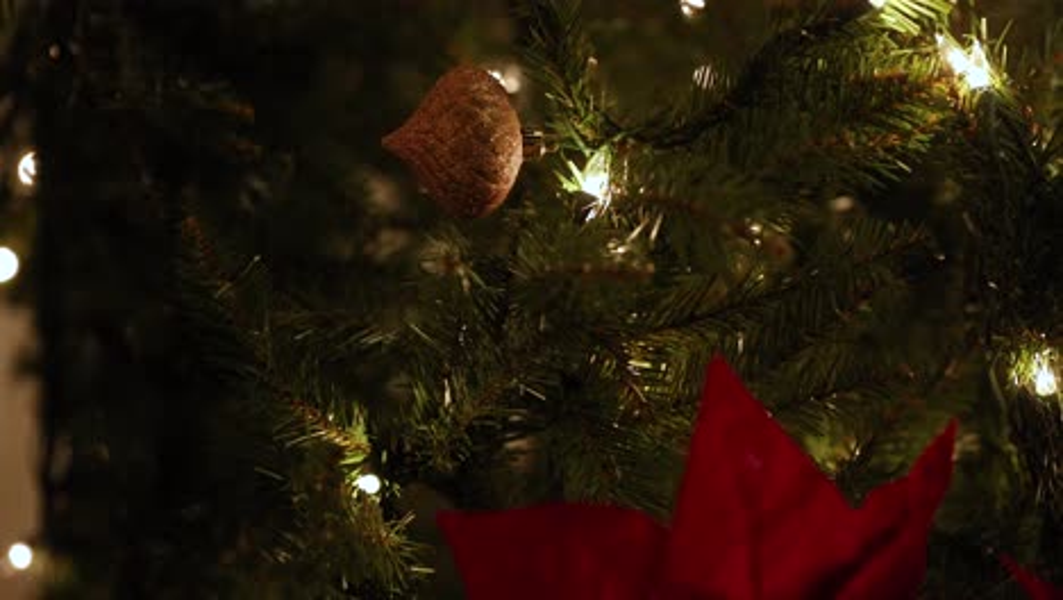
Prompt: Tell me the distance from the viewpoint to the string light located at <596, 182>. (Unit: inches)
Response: approx. 30.7 in

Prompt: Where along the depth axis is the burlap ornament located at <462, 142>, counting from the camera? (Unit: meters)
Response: approx. 0.750 m

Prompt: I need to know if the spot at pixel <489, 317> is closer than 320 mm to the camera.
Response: no

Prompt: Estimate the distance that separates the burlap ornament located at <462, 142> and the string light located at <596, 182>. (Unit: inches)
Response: approx. 2.4 in

